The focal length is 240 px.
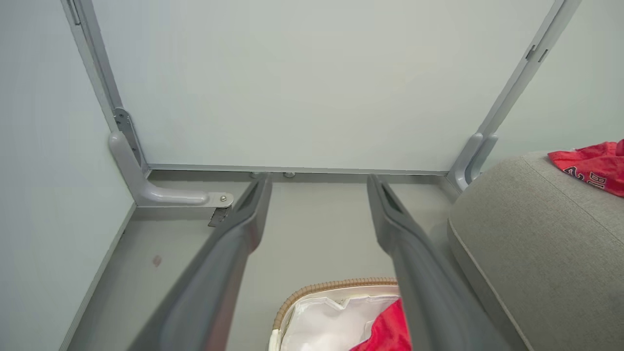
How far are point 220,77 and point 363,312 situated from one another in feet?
1.815

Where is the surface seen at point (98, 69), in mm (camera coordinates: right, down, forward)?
(-425, -195, 451)

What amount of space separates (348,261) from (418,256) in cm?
56.6

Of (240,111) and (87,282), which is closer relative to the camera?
(87,282)

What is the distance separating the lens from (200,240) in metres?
0.571

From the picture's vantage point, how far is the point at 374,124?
660mm

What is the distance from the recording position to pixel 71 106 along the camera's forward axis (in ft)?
1.089

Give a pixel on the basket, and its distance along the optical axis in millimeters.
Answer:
(331, 287), 388 millimeters

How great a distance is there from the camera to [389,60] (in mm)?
553

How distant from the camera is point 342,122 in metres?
0.642

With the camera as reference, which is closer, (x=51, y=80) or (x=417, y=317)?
(x=417, y=317)

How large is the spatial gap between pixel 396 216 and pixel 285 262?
1.753 ft

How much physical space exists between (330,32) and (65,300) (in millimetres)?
649

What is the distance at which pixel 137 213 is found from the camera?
60.1 centimetres

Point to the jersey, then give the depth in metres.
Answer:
[385,331], 0.367 metres

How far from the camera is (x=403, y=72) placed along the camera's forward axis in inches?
22.80

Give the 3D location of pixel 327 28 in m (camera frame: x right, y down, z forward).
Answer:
(0.032, -0.290, 0.490)

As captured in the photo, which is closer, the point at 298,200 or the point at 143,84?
the point at 143,84

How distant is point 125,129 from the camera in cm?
54.7
